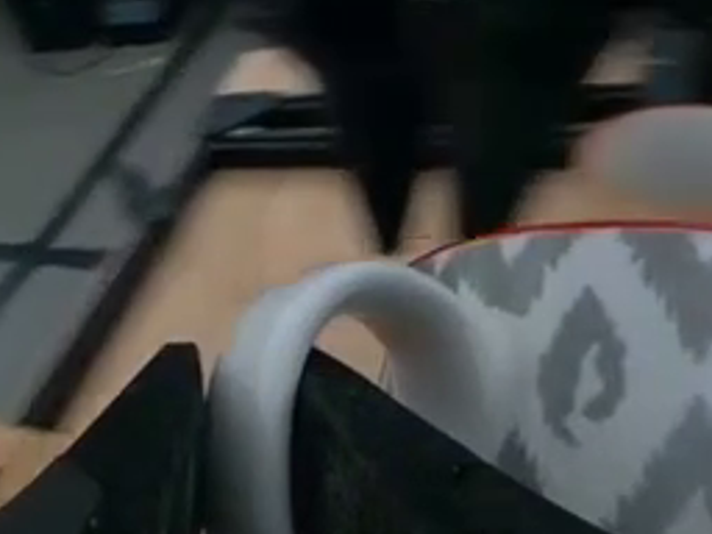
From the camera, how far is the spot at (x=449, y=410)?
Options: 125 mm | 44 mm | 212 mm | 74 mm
125 mm
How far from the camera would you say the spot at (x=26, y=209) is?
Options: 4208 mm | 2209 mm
2209 mm
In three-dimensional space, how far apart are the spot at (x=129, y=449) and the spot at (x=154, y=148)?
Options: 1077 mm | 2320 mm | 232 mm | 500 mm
2320 mm
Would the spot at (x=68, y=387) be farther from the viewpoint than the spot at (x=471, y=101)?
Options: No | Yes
Yes
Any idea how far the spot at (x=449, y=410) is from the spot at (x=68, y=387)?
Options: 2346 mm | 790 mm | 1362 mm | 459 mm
459 mm
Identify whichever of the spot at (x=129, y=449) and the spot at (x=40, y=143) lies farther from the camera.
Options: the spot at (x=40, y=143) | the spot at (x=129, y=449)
the spot at (x=40, y=143)
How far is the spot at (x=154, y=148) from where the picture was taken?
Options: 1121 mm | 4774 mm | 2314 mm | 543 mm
2314 mm
